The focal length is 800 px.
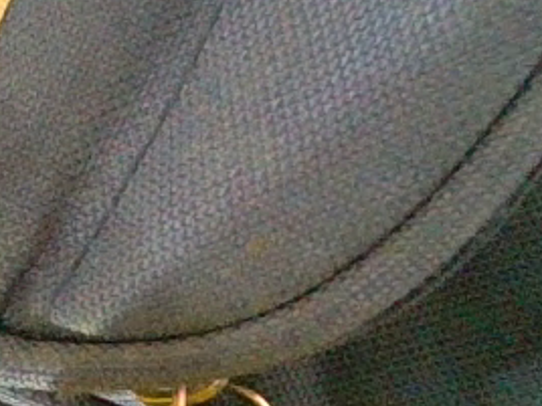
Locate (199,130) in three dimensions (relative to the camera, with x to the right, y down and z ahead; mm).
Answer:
(-7, -7, 76)

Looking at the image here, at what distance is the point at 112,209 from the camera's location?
76 millimetres

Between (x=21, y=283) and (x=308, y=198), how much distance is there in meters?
0.03

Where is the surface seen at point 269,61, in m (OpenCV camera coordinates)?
(0.000, -0.013, 0.074)

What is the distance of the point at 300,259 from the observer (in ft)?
0.24

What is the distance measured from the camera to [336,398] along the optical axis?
0.10 metres

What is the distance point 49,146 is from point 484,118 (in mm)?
41

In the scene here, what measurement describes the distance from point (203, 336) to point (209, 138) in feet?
0.06

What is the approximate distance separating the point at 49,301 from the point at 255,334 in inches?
0.80

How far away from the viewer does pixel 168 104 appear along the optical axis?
0.253ft

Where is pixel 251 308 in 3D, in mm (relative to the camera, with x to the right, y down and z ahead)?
(-2, 9, 73)

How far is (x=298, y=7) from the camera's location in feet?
0.24

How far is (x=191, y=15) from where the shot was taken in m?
0.08

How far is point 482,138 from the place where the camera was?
72mm

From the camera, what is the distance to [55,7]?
0.08m

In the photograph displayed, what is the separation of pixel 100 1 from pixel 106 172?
0.66 inches

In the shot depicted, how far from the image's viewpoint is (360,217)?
72mm

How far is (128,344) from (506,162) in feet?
0.12
